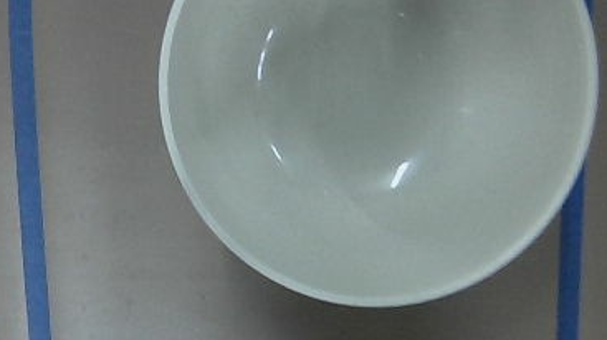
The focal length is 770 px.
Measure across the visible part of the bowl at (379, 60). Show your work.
Physical size ≈ 15.0 cm
Opposite edges: (159, 82), (596, 82)
Size in the image = 596 − 159 = 437 px
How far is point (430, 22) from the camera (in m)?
0.325
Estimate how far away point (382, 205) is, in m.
0.335
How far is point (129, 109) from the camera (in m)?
0.335
